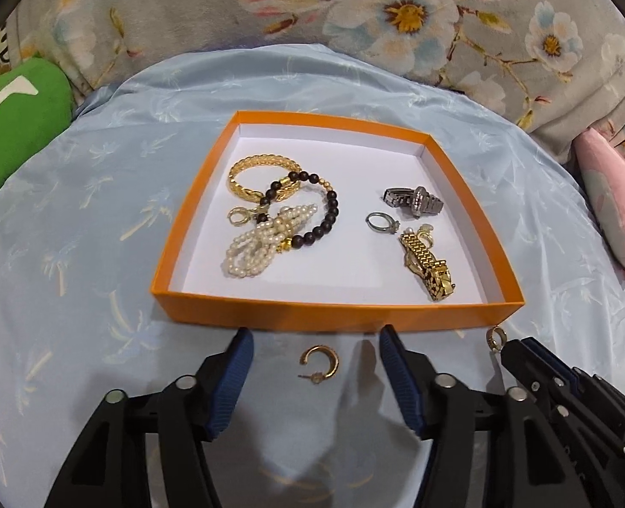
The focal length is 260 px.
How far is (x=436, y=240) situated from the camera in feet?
0.607

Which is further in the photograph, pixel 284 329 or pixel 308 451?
pixel 284 329

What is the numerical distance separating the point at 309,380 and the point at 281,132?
0.744 ft

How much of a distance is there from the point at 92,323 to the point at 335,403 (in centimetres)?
14.4

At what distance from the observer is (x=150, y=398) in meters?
0.066

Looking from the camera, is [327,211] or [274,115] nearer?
[327,211]

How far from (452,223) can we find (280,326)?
16.6 cm

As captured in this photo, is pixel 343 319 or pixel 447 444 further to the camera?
pixel 343 319

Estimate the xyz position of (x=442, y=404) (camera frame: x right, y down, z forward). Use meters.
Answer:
(0.040, 0.045, 0.063)

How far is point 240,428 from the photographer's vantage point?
95 mm

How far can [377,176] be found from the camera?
227 millimetres

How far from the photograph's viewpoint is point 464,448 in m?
0.043

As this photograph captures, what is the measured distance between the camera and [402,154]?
0.858ft

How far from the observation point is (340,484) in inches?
3.23

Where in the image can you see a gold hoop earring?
(320,363)

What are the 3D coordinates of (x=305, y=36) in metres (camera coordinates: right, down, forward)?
(-0.012, -0.348, 0.312)

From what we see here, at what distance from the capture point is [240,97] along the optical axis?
11.35 inches

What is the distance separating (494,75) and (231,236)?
540 mm
